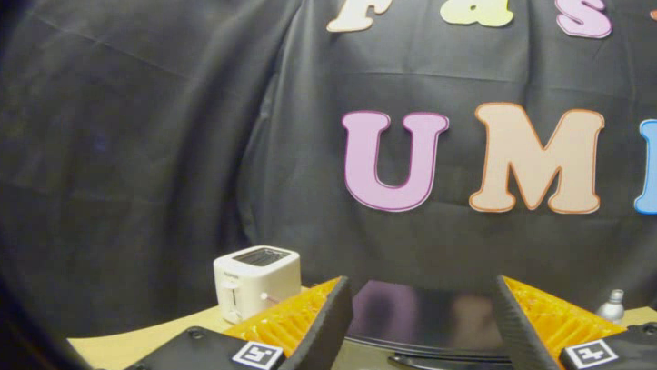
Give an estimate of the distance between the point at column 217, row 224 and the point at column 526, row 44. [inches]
43.6 inches

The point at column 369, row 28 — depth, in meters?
0.784 meters

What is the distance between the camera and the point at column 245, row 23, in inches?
34.7 inches

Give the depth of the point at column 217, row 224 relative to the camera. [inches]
36.7 inches

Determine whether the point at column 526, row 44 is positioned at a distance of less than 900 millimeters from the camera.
yes

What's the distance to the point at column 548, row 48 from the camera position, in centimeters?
55.1 centimeters

